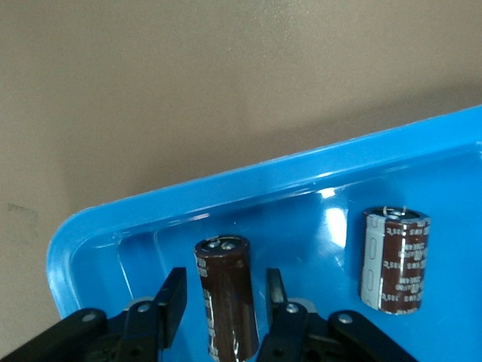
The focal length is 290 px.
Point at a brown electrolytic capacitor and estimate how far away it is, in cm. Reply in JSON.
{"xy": [221, 256], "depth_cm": 13.7}
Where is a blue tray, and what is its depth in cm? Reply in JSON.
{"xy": [298, 204], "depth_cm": 16.1}
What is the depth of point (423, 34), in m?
0.145
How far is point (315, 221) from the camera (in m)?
0.162
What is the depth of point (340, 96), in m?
0.153
